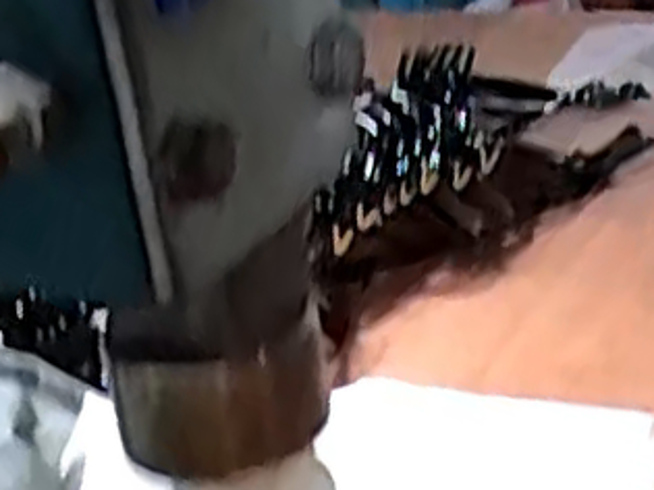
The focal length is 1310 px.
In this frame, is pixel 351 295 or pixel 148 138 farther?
pixel 351 295

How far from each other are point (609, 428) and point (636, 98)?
1.508ft

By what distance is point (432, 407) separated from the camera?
51.8 cm

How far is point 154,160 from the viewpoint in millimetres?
150

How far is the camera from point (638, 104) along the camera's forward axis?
89.9 centimetres

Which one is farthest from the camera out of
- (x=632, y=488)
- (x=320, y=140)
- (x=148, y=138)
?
(x=632, y=488)

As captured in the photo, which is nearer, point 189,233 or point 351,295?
point 189,233

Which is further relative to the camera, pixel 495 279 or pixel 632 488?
pixel 495 279

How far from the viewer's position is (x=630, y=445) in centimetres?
49.6

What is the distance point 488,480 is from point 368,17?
2.587 feet

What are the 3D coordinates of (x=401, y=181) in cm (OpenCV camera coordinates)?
(3.8, -3.2, 66.5)

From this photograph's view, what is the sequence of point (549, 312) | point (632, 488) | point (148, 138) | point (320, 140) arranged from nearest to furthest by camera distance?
point (148, 138), point (320, 140), point (632, 488), point (549, 312)

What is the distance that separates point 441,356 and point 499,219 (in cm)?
11.3

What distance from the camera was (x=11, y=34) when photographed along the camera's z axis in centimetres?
14.8

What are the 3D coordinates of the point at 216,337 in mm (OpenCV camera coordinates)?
(-15, 12, 176)

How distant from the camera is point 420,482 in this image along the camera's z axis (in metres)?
0.505

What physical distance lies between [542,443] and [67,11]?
388mm

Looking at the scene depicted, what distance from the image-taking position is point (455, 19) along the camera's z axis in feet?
4.126

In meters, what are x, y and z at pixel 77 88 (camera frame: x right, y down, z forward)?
(-0.028, -0.017, 0.148)

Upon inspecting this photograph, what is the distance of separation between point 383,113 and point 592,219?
18.0cm

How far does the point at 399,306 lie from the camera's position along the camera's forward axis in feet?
2.287

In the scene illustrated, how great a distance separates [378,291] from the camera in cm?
70.7

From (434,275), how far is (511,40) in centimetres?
57.2
